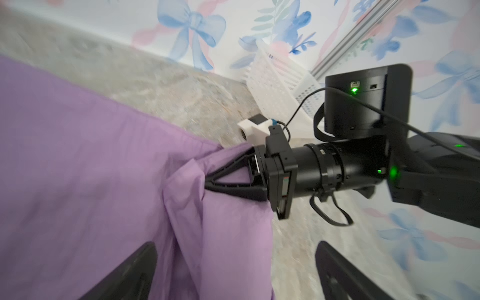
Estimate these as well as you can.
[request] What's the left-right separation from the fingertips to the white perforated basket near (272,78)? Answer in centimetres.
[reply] right by 9 cm
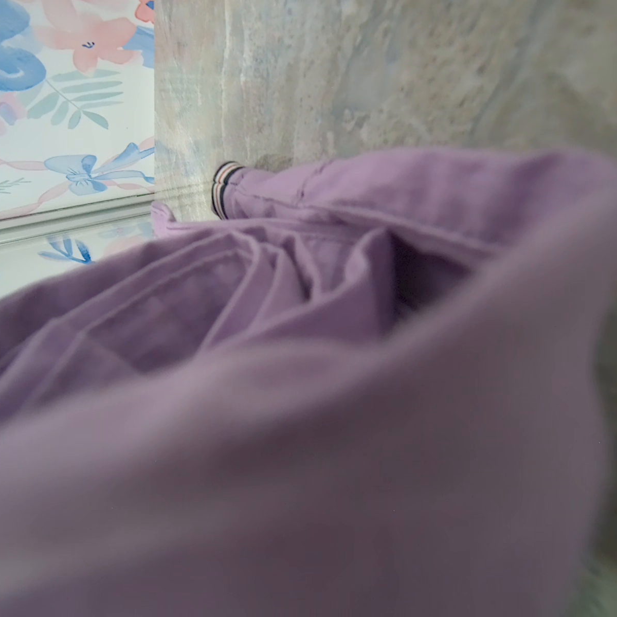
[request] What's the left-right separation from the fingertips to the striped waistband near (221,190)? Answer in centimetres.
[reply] left by 5 cm
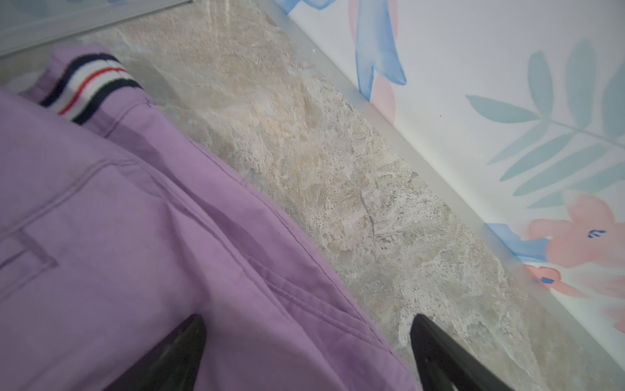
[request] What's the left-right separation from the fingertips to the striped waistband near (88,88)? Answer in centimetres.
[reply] left by 11 cm
